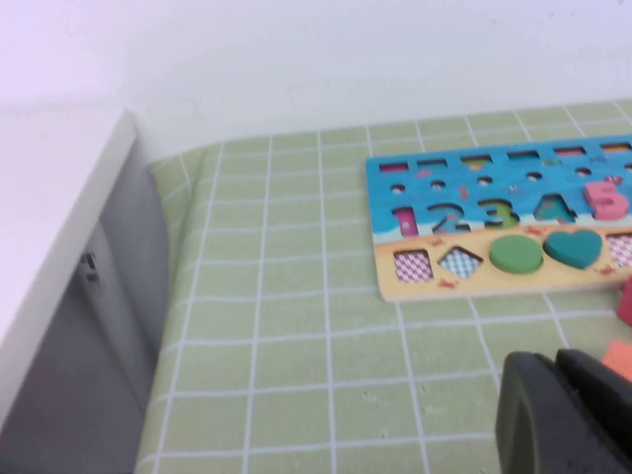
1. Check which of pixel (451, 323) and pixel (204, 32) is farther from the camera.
pixel (204, 32)
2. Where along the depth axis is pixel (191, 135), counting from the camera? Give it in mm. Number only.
621
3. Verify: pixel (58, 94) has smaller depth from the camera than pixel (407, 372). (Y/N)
N
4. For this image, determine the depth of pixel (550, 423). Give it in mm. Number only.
86
